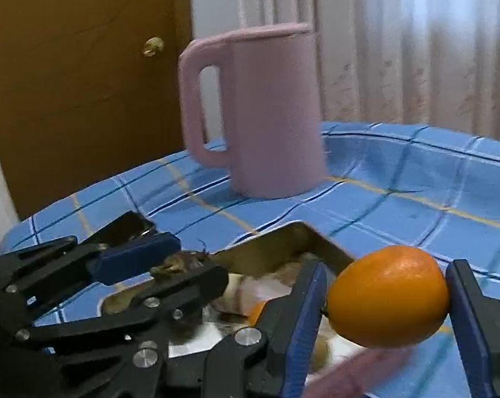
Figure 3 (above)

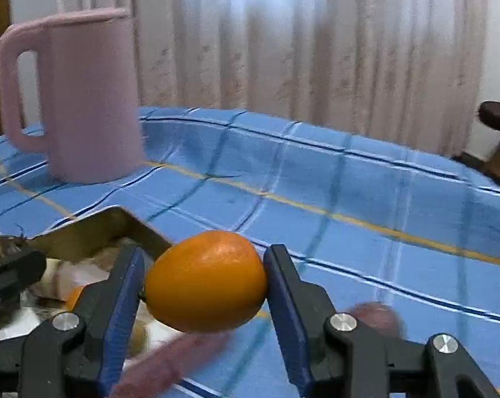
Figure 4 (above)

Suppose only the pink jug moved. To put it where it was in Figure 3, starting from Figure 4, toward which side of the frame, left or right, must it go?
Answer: right
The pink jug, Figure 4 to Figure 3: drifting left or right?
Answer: right
